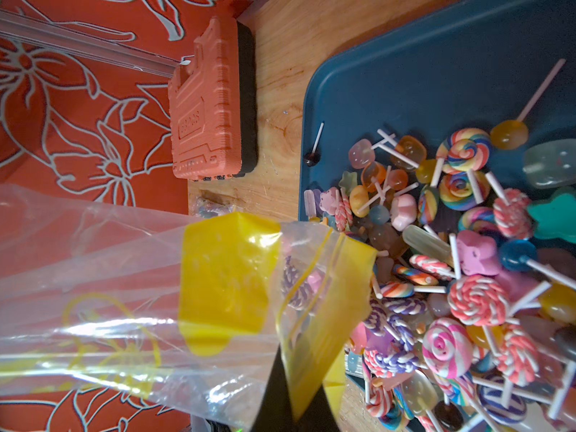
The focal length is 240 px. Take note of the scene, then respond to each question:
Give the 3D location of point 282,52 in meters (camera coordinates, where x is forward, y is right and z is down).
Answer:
(0.291, -0.007, -0.187)

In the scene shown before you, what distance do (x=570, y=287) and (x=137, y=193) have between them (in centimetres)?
73.8

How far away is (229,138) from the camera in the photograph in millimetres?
321

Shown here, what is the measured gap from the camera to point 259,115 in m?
0.342

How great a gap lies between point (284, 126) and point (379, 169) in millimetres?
157

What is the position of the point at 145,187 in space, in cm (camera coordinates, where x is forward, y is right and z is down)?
(64.1, -36.9, -7.1)

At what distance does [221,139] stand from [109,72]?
453 millimetres

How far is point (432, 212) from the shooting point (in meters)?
0.143

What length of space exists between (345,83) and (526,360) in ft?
0.694

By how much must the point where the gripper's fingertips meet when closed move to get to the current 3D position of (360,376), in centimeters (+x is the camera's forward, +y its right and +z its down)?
(11.1, 5.9, 7.9)

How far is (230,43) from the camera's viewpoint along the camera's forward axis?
311mm

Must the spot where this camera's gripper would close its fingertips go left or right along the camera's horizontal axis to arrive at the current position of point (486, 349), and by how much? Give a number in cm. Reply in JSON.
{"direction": "right", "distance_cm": 9.8}

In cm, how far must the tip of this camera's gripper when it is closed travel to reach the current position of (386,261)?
9.7

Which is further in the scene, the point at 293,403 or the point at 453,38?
the point at 453,38

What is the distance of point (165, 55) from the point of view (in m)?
0.576

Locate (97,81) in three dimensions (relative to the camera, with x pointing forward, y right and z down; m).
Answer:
(0.548, -0.427, -0.283)

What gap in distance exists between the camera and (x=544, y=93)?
117 mm

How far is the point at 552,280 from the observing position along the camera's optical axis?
0.105 metres

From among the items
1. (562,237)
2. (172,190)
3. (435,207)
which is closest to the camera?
(562,237)

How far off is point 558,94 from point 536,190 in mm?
44

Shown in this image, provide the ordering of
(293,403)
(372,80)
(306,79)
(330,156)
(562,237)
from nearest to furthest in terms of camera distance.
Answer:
(293,403) < (562,237) < (372,80) < (330,156) < (306,79)

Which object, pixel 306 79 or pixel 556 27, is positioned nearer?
pixel 556 27

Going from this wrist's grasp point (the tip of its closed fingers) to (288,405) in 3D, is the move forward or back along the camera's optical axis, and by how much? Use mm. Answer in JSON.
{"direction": "back", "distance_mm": 32}

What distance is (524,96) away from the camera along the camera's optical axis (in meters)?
0.123

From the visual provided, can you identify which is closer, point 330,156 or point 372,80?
point 372,80

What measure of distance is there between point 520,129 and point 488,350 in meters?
0.106

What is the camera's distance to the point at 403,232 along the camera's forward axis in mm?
159
